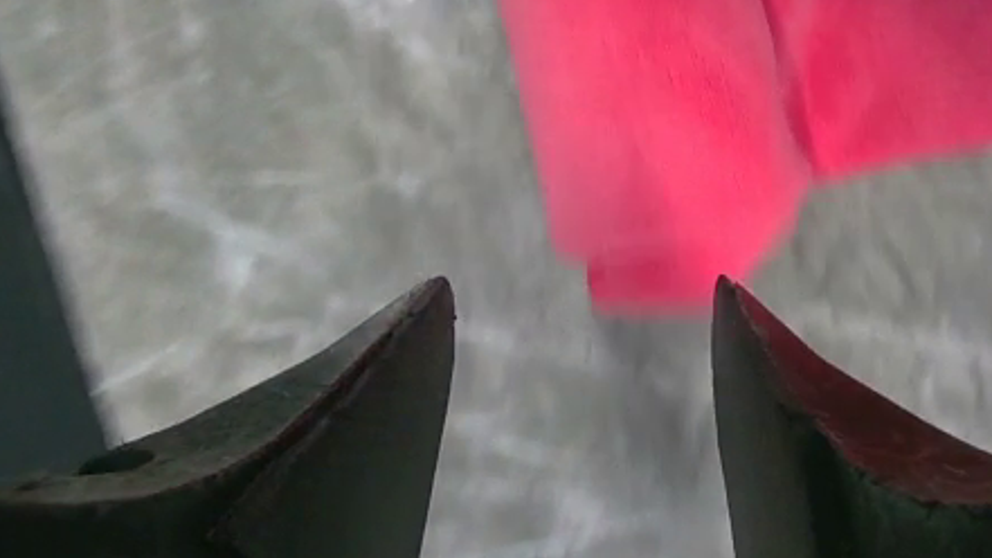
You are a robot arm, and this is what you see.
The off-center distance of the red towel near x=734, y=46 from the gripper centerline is 3.2 cm right.
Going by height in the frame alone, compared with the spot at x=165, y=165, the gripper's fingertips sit lower.
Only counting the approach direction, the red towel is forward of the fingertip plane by 6.9 cm.
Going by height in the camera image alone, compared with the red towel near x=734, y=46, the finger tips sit lower.
